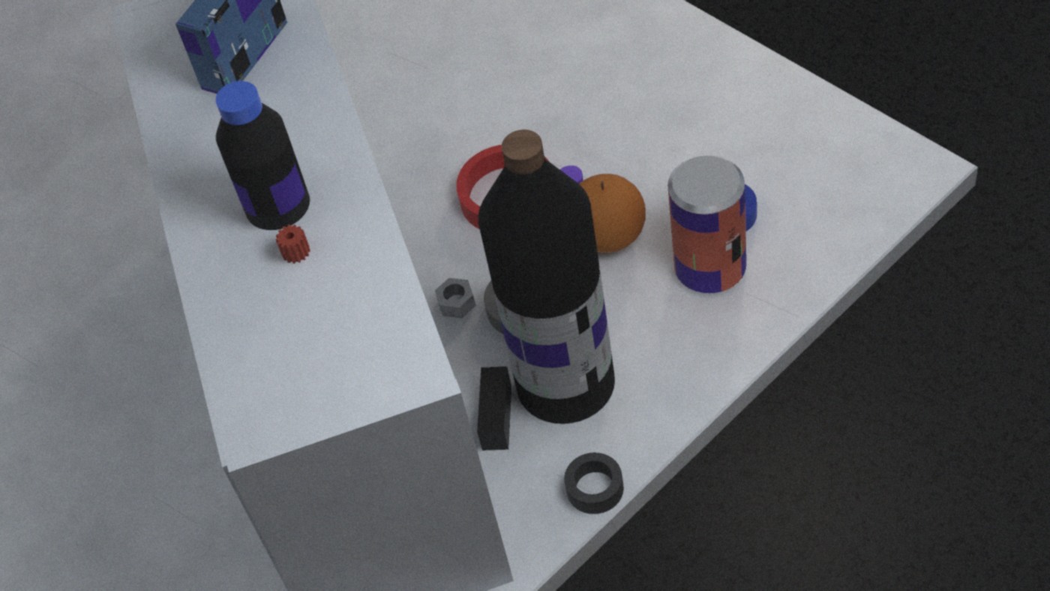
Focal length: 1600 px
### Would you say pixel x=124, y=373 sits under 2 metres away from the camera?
yes

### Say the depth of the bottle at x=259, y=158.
1.13 metres.

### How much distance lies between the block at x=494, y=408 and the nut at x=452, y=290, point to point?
Just about 0.16 metres.

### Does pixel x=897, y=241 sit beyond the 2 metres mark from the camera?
no

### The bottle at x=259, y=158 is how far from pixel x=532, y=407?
Close to 0.37 metres.

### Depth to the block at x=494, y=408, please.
Approximately 1.37 metres.

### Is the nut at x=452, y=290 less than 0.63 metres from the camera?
no

